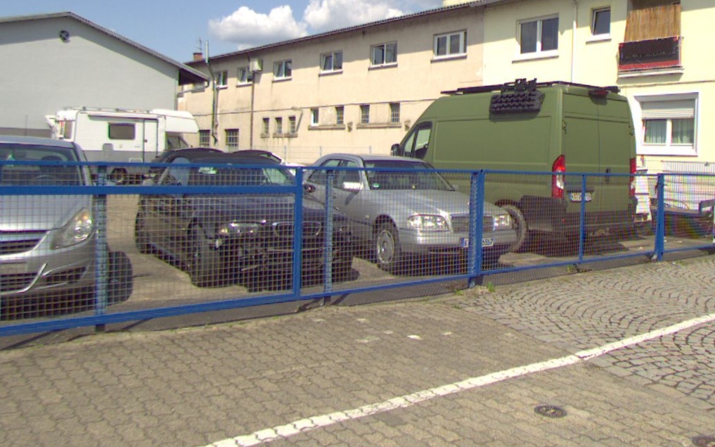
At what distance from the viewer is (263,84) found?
39536 millimetres

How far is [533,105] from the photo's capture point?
10178 mm

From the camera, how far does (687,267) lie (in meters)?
9.48

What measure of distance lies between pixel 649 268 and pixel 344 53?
25928mm

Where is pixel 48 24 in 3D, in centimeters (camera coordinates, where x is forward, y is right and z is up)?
(3153, -1368, 855)

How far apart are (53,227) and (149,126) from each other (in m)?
22.5

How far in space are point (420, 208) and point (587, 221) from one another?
7.70ft

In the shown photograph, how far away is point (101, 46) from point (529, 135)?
27.6m

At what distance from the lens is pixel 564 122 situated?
390 inches

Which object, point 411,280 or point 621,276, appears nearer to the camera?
point 411,280

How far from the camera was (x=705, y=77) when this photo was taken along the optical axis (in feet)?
63.0

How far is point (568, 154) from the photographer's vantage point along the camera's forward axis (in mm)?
10017

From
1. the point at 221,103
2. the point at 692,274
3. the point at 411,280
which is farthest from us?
the point at 221,103

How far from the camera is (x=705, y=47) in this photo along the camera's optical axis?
19.1 metres

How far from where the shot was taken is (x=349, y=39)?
1295 inches

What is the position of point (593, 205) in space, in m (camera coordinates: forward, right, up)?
(9.13, 3.16, 0.24)

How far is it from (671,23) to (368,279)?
15892 millimetres

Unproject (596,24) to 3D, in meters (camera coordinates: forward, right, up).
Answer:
(22.20, 7.90, 6.28)

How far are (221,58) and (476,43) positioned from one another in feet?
72.0

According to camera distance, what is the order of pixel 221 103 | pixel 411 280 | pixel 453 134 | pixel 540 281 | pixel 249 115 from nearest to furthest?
pixel 411 280
pixel 540 281
pixel 453 134
pixel 249 115
pixel 221 103

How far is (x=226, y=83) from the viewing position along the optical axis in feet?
141

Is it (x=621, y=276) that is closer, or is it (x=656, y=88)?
(x=621, y=276)

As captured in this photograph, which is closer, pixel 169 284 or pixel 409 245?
pixel 169 284
